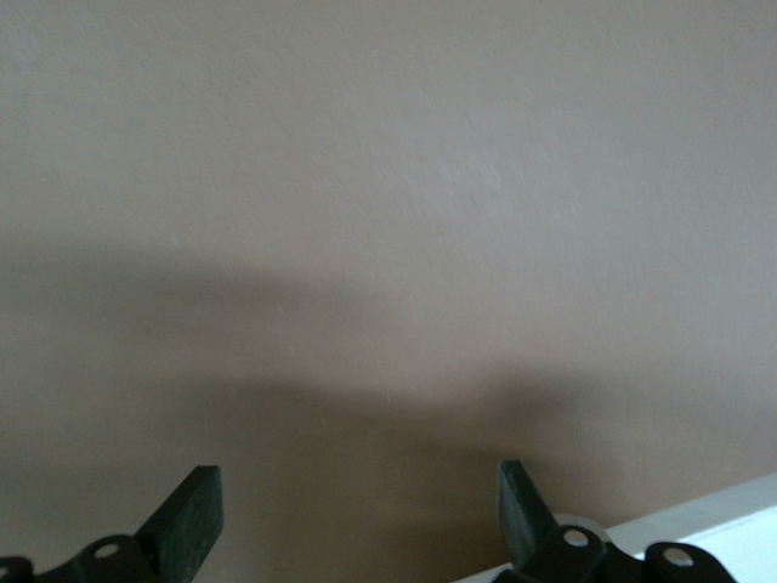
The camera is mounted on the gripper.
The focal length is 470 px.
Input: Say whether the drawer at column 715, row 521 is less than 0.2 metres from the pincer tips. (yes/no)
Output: no
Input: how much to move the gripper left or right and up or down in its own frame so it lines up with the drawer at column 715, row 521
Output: right: 0.206 metres; down: 0.084 metres
